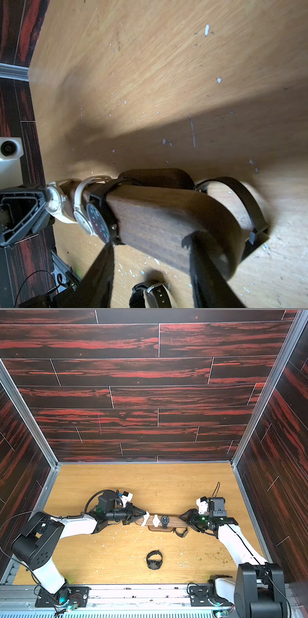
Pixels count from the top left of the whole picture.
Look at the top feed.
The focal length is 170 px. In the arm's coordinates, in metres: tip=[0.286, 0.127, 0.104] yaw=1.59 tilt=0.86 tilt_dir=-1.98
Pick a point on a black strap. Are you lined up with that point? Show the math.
Black strap: at (247, 203)
Going straight down, the gripper lands at: (164, 239)
Offset right in the image: about 0.024 m
Offset up in the image: about 0.011 m
Image right, in the arm's axes = (cos(yaw), sin(yaw)) = (cos(1.59), sin(1.59)) = (-0.019, 1.000)
Image up, in the arm's axes = (-sin(yaw), cos(yaw)) = (-1.000, -0.019)
Move = offset right * image right + offset up * image up = 0.024 * (-0.019, 1.000) + 0.011 * (-1.000, -0.019) = (-0.011, 0.024) m
Target = tip + move = (0.286, 0.127) + (-0.011, 0.024) = (0.275, 0.151) m
Distance to move = sqrt((-0.011)^2 + 0.024^2) = 0.026 m
Lined up (within 0.02 m)? 0.026 >= 0.02, so no
